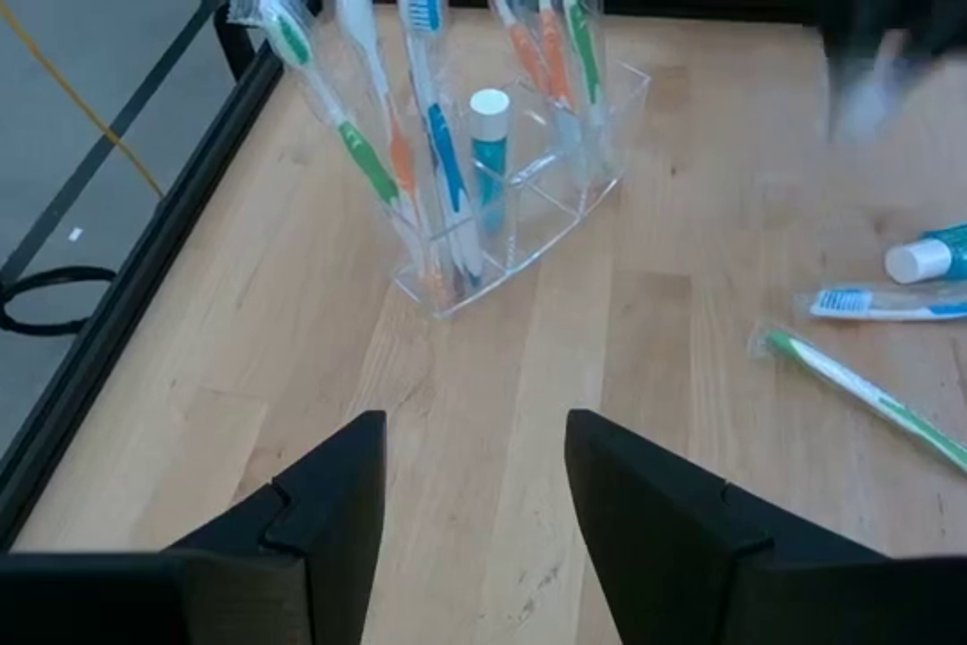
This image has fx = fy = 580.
(1) Suppose a toy car drives from the round white cap at (919, 260) straight to the photo's left side. Does it have to cross the middle of the photo?
Solution: Yes.
(2) As the camera sees it, are both 'the gripper isn't left of the round white cap at (919, 260)' and 'the round white cap at (919, 260) isn't right of the gripper' true?
Solution: No.
